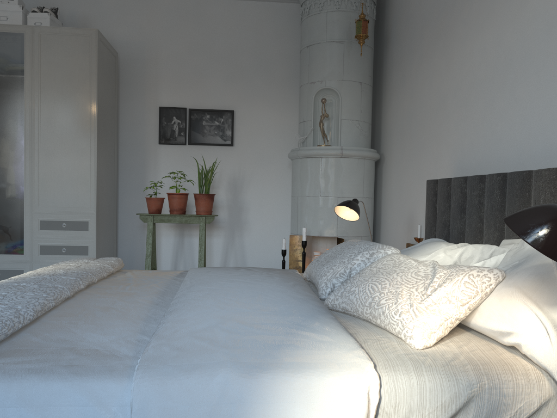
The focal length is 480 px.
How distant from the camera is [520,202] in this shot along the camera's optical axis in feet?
5.95

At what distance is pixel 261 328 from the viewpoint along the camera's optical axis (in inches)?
50.4

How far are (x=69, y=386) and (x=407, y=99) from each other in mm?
3127

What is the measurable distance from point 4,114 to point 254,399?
6.37 m

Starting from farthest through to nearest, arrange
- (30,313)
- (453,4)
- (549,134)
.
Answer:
(453,4) → (549,134) → (30,313)

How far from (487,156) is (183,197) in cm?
241

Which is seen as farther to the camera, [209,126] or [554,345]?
[209,126]

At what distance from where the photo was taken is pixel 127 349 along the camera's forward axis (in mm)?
1192

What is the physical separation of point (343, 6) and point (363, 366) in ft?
11.1

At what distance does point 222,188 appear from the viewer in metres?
4.51

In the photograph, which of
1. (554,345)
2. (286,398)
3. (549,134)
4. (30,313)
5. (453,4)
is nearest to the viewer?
(286,398)

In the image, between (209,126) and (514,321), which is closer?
(514,321)

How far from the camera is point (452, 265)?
1.50 meters

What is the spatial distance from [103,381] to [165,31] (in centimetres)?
400

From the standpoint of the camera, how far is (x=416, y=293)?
1.42m

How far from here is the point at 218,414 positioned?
1.01 metres

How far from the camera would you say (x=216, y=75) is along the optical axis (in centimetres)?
447

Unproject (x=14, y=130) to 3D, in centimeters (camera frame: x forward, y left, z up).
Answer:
(597, 326, 108)

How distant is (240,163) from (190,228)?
0.76 meters

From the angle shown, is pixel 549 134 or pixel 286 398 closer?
pixel 286 398

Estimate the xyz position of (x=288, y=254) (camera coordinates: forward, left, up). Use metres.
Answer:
(4.59, -0.10, -0.35)

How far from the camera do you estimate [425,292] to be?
141 cm

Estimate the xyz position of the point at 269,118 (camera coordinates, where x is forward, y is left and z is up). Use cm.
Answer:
(452, 8, 93)
